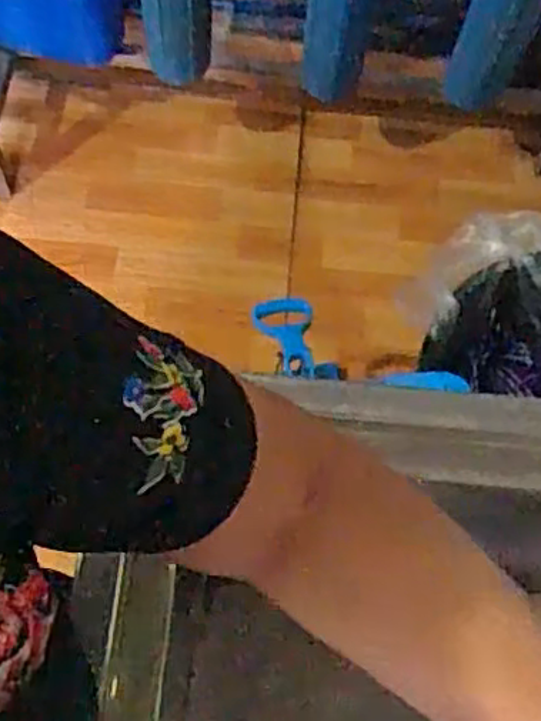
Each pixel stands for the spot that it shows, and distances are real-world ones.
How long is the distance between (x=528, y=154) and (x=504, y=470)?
47.10 inches

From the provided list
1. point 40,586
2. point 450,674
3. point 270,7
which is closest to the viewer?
point 40,586

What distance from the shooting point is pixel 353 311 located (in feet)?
5.092

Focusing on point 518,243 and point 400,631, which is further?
point 518,243

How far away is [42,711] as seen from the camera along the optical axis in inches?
14.75

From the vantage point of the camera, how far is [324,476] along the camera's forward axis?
34.1 cm

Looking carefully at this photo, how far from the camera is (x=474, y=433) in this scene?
0.543 metres

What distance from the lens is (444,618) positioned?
328 millimetres

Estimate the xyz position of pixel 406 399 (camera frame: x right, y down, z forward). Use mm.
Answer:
(85, 24, 529)

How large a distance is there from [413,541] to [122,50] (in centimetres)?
128.3

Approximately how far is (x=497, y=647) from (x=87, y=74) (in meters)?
1.478

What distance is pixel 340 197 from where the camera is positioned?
157.3 cm

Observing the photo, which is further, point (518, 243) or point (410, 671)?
point (518, 243)

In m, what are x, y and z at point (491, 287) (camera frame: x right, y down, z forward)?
(0.265, -0.088, 1.006)

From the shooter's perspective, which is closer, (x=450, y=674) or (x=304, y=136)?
(x=450, y=674)

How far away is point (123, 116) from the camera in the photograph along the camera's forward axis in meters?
1.611

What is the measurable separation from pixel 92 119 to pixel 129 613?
4.192ft

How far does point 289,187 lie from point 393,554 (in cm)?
130.6

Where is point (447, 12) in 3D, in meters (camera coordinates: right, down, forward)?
(0.304, -0.598, 1.416)

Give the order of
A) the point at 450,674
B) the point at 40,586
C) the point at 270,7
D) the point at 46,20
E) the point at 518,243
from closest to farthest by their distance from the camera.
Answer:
the point at 40,586
the point at 450,674
the point at 518,243
the point at 46,20
the point at 270,7

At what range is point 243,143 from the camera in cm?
161.6

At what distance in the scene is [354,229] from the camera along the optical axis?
5.134ft

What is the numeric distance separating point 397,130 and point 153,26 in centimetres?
53.3
